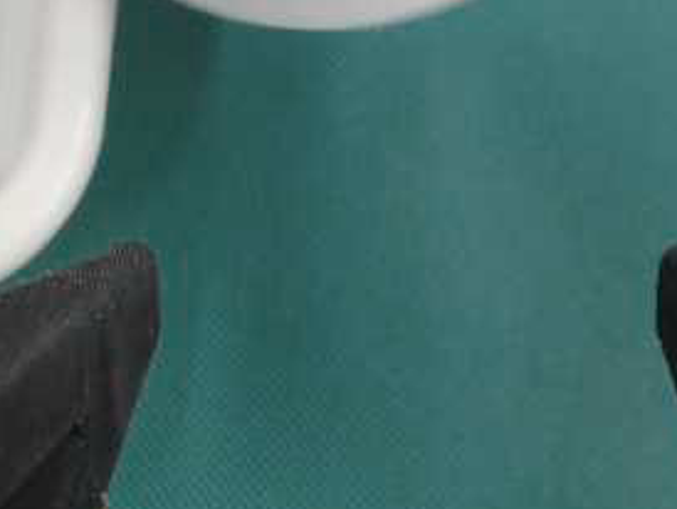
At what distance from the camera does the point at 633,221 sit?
0.275m

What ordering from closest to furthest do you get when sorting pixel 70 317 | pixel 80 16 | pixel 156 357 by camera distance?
pixel 70 317
pixel 80 16
pixel 156 357

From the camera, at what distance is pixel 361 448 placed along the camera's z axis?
0.263 metres

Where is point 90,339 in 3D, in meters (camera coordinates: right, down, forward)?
(-0.022, 0.008, 0.140)

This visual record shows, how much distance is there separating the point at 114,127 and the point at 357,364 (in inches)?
2.37

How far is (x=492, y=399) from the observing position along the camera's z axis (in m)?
0.266

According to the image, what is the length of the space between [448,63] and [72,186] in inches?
3.10

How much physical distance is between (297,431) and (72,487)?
12.3 centimetres

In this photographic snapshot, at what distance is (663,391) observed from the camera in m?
0.267

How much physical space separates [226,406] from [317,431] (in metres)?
0.016

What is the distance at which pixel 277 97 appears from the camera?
0.280 meters

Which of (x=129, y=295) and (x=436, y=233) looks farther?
(x=436, y=233)

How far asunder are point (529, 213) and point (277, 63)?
0.172ft

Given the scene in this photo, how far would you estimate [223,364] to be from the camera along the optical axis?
0.267 m

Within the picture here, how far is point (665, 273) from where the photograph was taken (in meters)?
0.163

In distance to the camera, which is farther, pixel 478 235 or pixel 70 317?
pixel 478 235

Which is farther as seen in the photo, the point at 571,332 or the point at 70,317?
the point at 571,332

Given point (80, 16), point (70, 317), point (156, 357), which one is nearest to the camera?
point (70, 317)

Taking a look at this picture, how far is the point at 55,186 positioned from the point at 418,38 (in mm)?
80

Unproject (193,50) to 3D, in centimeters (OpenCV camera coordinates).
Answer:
(-2.6, -3.7, 28.2)

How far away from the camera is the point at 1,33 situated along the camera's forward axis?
28.1 cm

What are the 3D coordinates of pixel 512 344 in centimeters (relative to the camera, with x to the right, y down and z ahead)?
(3.0, 1.5, 26.9)

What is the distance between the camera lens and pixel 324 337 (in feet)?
0.881
